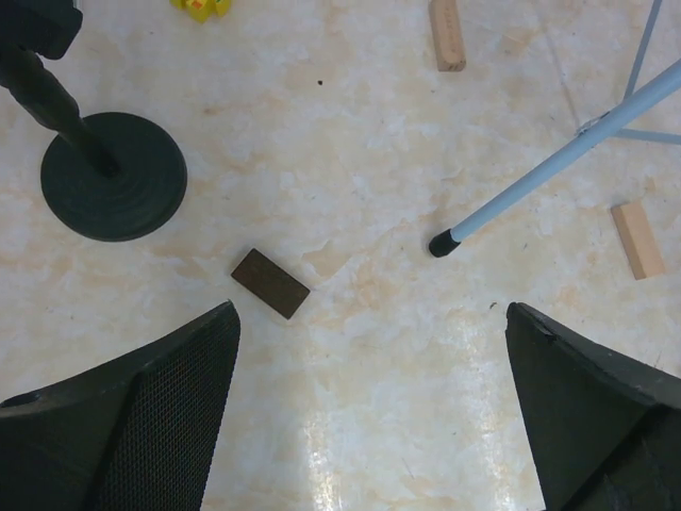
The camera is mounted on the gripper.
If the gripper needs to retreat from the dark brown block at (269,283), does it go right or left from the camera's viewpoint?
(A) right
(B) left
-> A
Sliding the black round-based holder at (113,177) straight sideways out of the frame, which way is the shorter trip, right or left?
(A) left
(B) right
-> A
